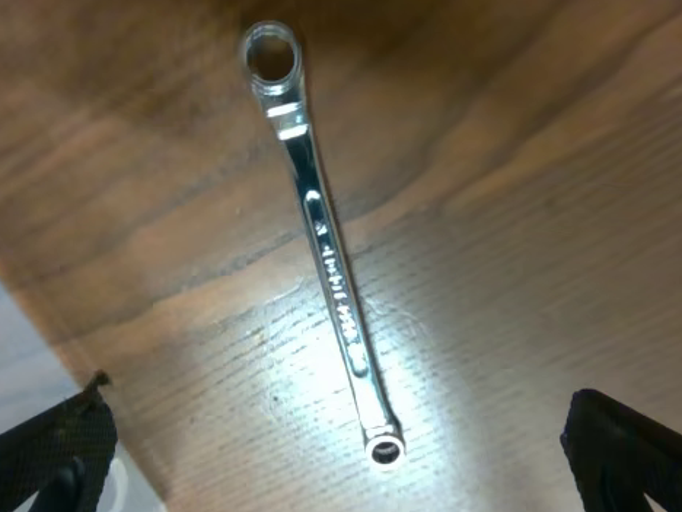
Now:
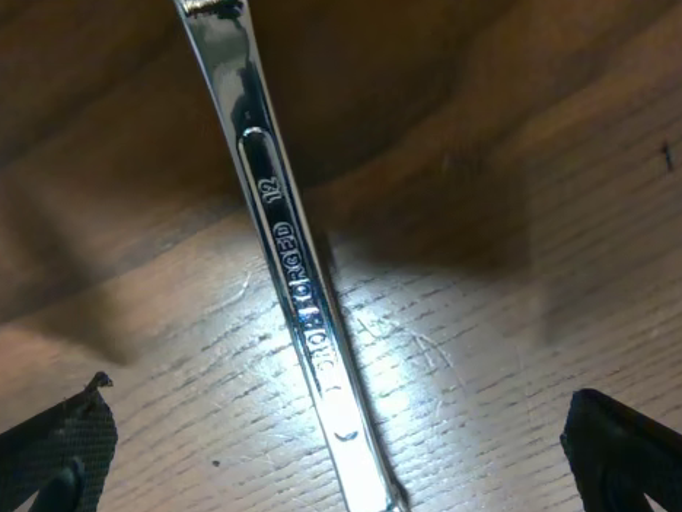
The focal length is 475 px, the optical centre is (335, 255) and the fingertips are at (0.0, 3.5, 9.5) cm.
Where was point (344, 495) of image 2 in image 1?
[358, 421]
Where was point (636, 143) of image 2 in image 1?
[531, 200]
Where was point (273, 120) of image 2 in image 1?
[322, 186]
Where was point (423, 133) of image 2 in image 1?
[409, 191]
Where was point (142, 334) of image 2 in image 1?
[236, 312]
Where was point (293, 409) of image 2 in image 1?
[328, 361]
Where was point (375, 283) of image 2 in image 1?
[379, 281]
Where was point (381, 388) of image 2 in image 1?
[382, 348]
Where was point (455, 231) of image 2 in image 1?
[427, 249]
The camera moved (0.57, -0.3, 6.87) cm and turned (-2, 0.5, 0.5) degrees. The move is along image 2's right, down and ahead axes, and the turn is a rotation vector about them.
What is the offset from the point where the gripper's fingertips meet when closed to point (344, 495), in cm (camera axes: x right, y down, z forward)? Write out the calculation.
Same point in image 1: (358, 421)
Lens distortion: small
Without the rotation = (358, 421) rotated by (2, -0.5, -0.5) degrees = (355, 402)
Parallax in y = 402 - 495 = -93 px
Pixels from centre = 402 - 255 = 147 px
Depth = (focal length * move down - pixels from centre * move ahead) / parallax = (475 * (-0.3) - 147 * 6.87) / (-93) = (-142.5 - 1009.89) / (-93) = -1152.39 / (-93) = 12.4 cm
Right of the camera = (x - centre x) * depth / focal length = (344 - 335) * 12.4 / 475 = 0.2 cm
Down from the camera = (y - centre y) * depth / focal length = (495 - 255) * 12.4 / 475 = 6.3 cm
Offset = (right, down, depth) - fingertips = (0.2, 6.3, 12.4) - (0.0, 3.5, 9.5) = (0.2, 2.8, 2.9) cm
Would the fingertips close on that exact spot? no
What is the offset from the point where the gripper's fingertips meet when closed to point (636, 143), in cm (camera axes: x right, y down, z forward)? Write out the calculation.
Same point in image 1: (531, 200)
Lens distortion: small
Without the rotation = (531, 200) rotated by (2, -0.5, -0.5) degrees = (527, 182)
Parallax in x = 527 - 636 = -109 px
Pixels from centre = 527 - 335 = 192 px
Depth = (focal length * move right - pixels from centre * move ahead) / parallax = (475 * 0.57 - 192 * 6.87) / (-109) = (270.75 - 1319.04) / (-109) = -1048.29 / (-109) = 9.6 cm
Right of the camera = (x - centre x) * depth / focal length = (636 - 335) * 9.6 / 475 = 6.1 cm
Down from the camera = (y - centre y) * depth / focal length = (143 - 255) * 9.6 / 475 = -2.3 cm
Offset = (right, down, depth) - fingertips = (6.1, -2.3, 9.6) - (0.0, 3.5, 9.5) = (6.1, -5.8, 0.1) cm
Would the fingertips close on that exact spot? no
